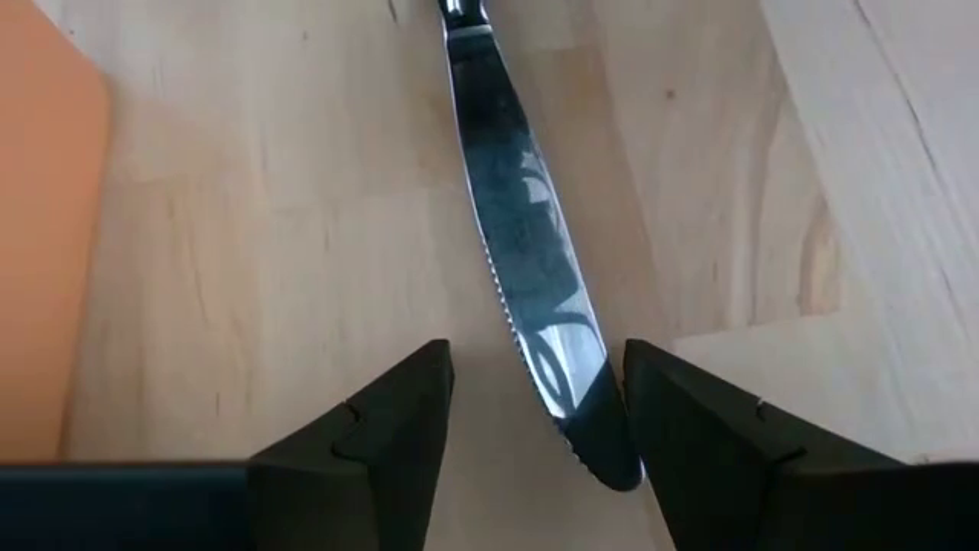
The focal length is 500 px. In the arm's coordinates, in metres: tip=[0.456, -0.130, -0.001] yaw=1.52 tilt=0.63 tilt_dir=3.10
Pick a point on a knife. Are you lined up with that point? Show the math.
Knife: at (536, 268)
Going straight down, the gripper lands at: (539, 366)
Offset right in the picture ≈ -0.001 m
Offset up in the picture ≈ 0.020 m
Picture right, in the arm's axes = (cos(yaw), sin(yaw)) = (cos(1.52), sin(1.52)) = (0.051, 0.999)
Picture up, in the arm's axes = (-sin(yaw), cos(yaw)) = (-0.999, 0.051)
Move = offset right * picture right + offset up * picture up = -0.001 * (0.051, 0.999) + 0.020 * (-0.999, 0.051) = (-0.020, 0.000) m
New position = tip + move = (0.456, -0.130) + (-0.020, 0.000) = (0.436, -0.130) m
Distance to move = sqrt((-0.020)^2 + 0.000^2) = 0.02000 m
Lined up (within 0.02 m)? 0.02000 >= 0.02, so no
